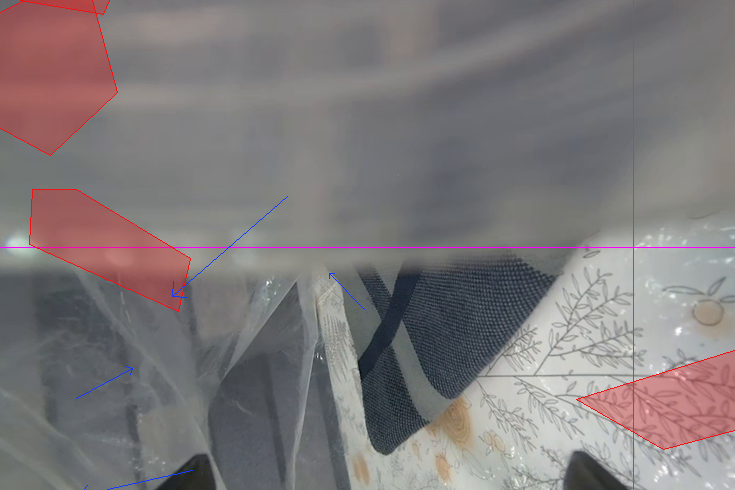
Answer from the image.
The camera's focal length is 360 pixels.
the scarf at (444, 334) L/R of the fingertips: right
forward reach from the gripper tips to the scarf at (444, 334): 122 mm
